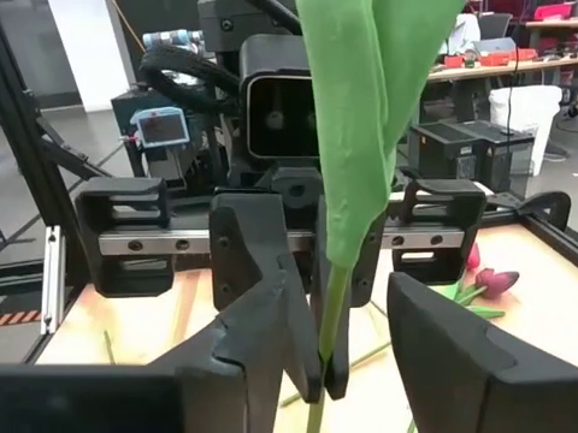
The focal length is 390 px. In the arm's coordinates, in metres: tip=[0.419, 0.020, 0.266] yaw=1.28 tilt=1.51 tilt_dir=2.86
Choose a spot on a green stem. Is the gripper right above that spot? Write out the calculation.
Green stem: at (341, 272)
Where the gripper would land: (342, 284)
Gap right in the picture: about 0.001 m
Gap up in the picture: about 0.004 m
Picture right, in the arm's axes = (cos(yaw), sin(yaw)) = (cos(1.28), sin(1.28)) = (0.287, 0.958)
Picture up, in the arm's axes = (-sin(yaw), cos(yaw)) = (-0.958, 0.287)
Move = gap right * picture right + gap up * picture up = 0.001 * (0.287, 0.958) + 0.004 * (-0.958, 0.287) = (-0.004, 0.002) m
Target = tip + move = (0.419, 0.020) + (-0.004, 0.002) = (0.415, 0.022) m
Length of the move = sqrt((-0.004)^2 + 0.002^2) = 0.004 m
Lined up (within 0.02 m)? 0.004 < 0.02, so yes
